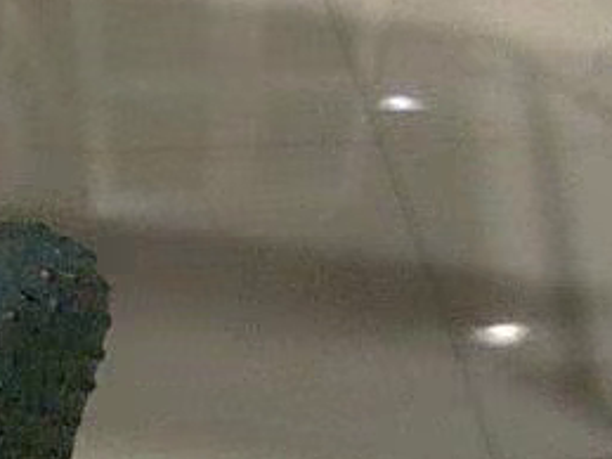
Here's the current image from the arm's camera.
* **distance from camera to the point at 1,327:** 8 centimeters
* **extra camera distance the point at 544,391 compared to the point at 93,301:** 90 centimeters
* **the point at 435,346 camera distance:** 103 centimeters
* **depth margin the point at 433,434 over the point at 93,275:** 86 centimeters
